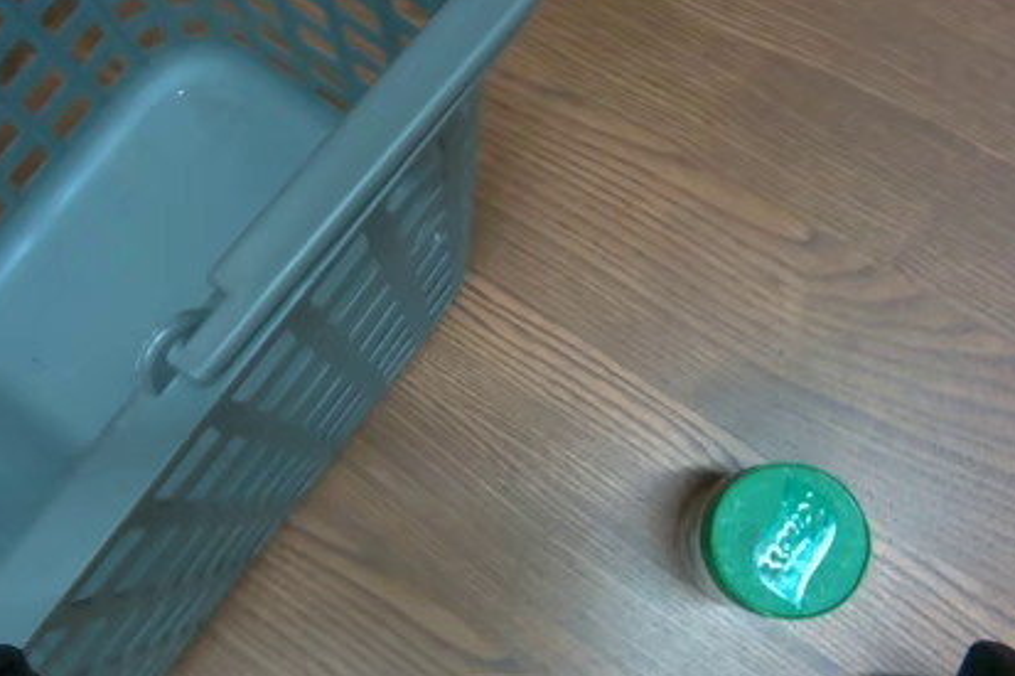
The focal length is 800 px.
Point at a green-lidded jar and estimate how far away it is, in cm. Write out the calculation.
Location: (777, 544)
Edge pixels: (766, 465), (788, 618)
Size in the image = sqrt((788 - 766)^2 + (618 - 465)^2) = 155 px
Actual size ≈ 6.4 cm
Depth = focal length * actual size / size in the image = 800 * 6.4 / 155 = 33.0 cm
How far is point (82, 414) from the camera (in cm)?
42.6
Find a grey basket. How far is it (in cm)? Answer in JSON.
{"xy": [74, 192], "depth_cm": 44.5}
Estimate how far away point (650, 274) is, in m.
0.445
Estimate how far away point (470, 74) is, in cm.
20.9
